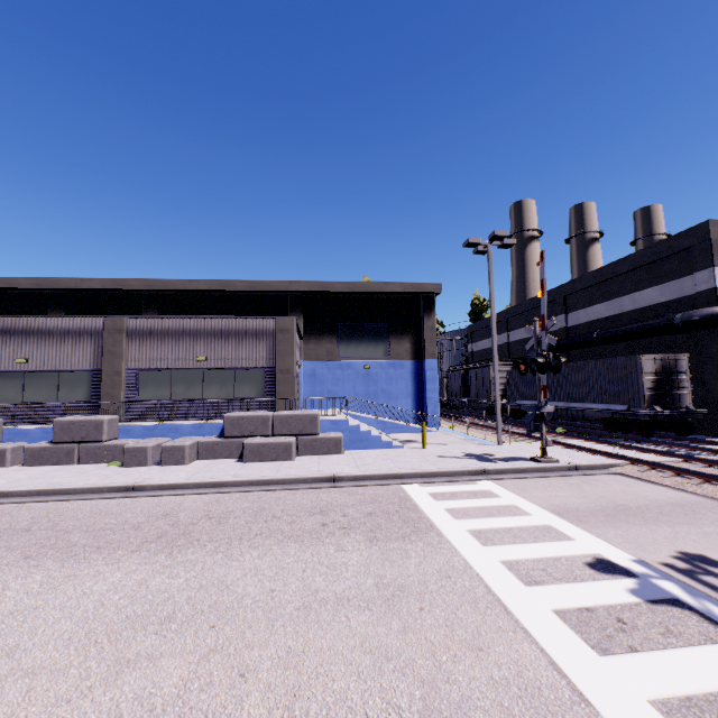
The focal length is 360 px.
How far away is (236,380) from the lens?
58.4 ft

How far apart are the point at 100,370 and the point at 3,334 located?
4603 millimetres

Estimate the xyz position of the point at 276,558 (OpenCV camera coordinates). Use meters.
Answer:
(-1.47, 3.56, 6.41)

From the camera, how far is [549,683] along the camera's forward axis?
3.58m

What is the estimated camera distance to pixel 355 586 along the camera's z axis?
17.9 feet

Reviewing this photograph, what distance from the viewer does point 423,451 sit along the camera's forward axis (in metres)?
15.6

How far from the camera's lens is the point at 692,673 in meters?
3.67

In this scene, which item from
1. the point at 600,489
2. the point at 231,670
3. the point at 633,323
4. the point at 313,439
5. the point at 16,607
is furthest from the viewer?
the point at 633,323

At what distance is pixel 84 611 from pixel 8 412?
16.9 m

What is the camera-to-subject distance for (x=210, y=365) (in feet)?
57.8

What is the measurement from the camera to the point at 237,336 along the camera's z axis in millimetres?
17875

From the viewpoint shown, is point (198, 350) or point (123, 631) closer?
point (123, 631)

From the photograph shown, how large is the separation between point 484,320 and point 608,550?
38.6 meters

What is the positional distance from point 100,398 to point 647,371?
25.7 m

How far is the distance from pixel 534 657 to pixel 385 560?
2.75 m

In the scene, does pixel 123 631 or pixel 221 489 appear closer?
pixel 123 631

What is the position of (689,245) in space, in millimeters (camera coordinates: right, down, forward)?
(17515, -6036, 19031)

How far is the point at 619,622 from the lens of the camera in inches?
177

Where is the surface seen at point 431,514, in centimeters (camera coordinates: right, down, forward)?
(171, 368, 850)

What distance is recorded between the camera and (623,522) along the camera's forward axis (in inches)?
306

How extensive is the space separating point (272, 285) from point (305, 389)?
7858mm

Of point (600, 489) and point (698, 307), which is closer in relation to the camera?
point (600, 489)

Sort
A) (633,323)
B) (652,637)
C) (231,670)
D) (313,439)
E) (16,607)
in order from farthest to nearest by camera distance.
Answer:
(633,323), (313,439), (16,607), (652,637), (231,670)
